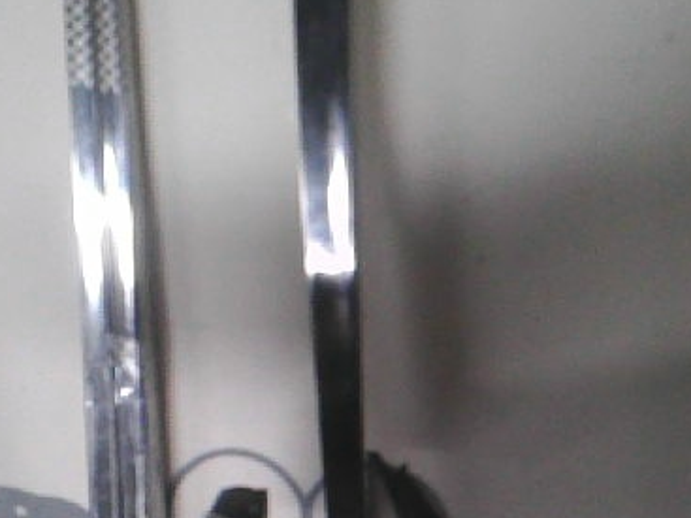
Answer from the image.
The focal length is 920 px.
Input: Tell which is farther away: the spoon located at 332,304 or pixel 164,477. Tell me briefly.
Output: Pixel 164,477 is farther.
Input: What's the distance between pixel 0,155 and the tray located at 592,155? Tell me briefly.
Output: Around 0.084 m, point to point.
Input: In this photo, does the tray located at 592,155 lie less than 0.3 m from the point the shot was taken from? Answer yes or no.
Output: yes
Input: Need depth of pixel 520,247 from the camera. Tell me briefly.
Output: Depth: 0.122 m.
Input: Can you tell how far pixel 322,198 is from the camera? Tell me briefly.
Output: Somewhere near 0.122 m.
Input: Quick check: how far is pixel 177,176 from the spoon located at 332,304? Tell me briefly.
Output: It comes to 0.029 m.
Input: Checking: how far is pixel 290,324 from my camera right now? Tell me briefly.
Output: It's roughly 0.133 m from the lens.
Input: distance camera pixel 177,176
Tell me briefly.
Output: It's roughly 0.131 m from the lens.
